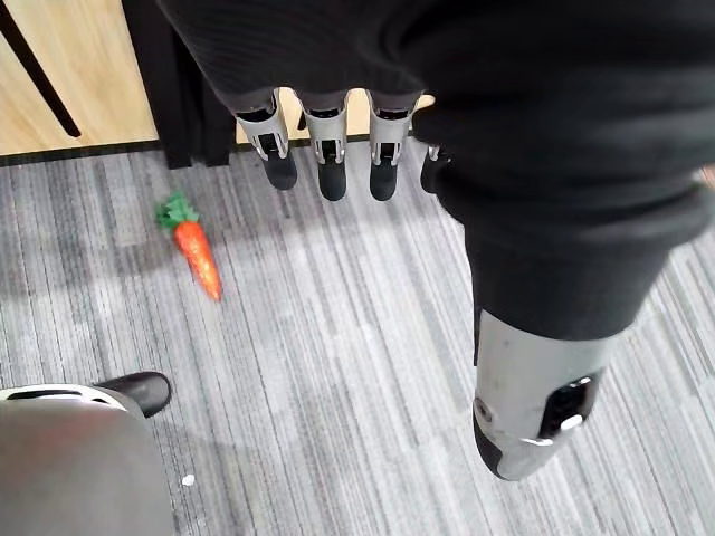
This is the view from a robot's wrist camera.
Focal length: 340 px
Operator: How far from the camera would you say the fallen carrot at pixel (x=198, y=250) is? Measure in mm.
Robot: Maybe 589 mm.
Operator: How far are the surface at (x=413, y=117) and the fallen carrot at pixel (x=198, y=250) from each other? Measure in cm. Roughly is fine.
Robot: Around 60 cm.
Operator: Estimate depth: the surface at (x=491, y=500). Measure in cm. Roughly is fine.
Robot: It's roughly 66 cm from the lens.
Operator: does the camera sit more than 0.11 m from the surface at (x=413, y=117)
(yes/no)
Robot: No.
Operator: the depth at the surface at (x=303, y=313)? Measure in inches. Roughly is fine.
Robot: Looks like 26 in.
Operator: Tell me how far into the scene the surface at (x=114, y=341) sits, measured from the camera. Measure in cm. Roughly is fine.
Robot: About 54 cm from the camera.
